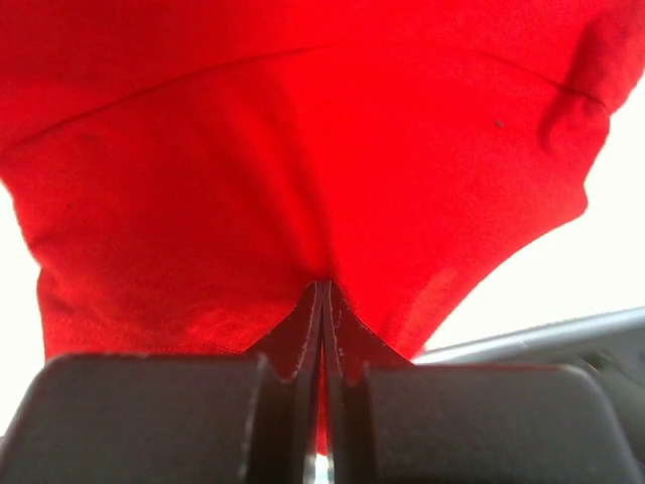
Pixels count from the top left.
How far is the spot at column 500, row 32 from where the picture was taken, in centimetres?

About 13.6 centimetres

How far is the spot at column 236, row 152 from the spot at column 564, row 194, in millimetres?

About 134 millimetres

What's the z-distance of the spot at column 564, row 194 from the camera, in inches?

About 6.4 inches

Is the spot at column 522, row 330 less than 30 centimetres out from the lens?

Yes

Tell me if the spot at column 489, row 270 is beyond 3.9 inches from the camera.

Yes

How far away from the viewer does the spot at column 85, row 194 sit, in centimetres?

About 12.1 centimetres

